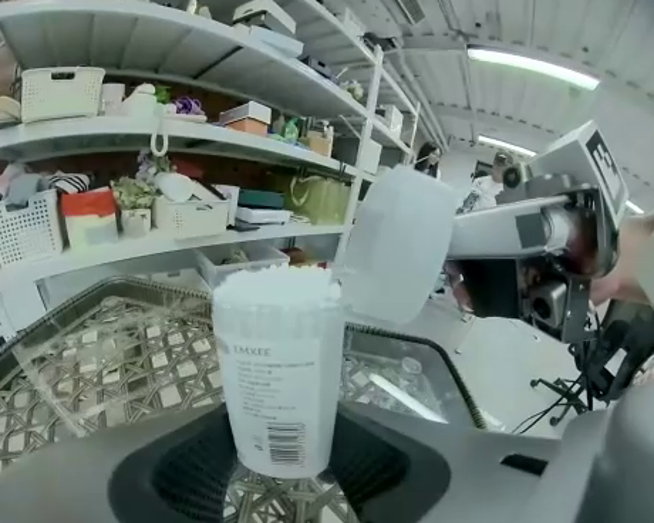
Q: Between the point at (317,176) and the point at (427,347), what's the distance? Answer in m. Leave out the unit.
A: 1.267
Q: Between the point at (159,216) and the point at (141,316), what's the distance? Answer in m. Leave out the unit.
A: 0.688
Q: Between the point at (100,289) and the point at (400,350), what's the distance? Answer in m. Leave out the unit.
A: 0.524
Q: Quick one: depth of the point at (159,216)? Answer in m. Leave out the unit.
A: 0.721
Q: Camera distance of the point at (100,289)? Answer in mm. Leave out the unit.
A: 247
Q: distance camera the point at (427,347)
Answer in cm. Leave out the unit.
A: 33.0
